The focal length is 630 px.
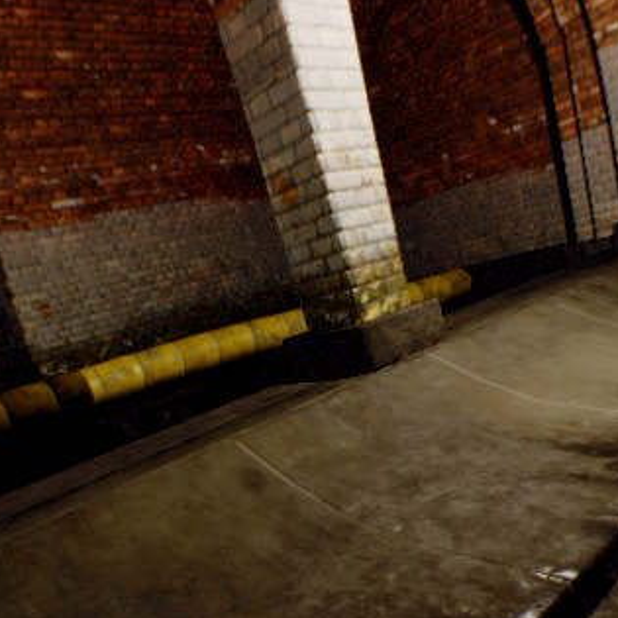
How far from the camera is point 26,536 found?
183 centimetres

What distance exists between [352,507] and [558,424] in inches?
39.7

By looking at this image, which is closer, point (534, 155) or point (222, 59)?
point (534, 155)

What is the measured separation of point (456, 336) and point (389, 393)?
0.87 metres

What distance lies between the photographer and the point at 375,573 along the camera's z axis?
5.45 ft

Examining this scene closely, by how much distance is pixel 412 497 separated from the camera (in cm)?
208

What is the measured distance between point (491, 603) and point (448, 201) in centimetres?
809

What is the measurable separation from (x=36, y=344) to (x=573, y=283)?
5.50 meters

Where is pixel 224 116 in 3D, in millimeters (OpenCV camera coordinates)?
(-1123, -2459, 9038)

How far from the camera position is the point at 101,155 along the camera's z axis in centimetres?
783

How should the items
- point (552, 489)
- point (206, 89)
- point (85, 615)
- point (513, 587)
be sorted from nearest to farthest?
point (513, 587) → point (85, 615) → point (552, 489) → point (206, 89)

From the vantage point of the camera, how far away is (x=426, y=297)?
8.41 m

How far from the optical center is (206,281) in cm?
859

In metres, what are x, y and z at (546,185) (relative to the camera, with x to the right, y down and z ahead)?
(2.90, -1.42, 8.05)

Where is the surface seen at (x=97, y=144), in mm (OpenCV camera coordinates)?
(-2457, -1820, 7798)

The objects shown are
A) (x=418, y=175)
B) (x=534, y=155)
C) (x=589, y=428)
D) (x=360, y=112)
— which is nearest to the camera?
(x=589, y=428)

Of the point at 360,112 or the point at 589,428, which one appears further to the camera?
the point at 360,112

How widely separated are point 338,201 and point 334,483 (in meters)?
1.53

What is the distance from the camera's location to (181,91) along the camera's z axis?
8506mm

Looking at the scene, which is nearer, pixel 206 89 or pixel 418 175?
pixel 206 89

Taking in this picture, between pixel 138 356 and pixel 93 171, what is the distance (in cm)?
243

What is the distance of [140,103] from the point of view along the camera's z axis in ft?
26.7

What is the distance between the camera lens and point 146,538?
6.10ft
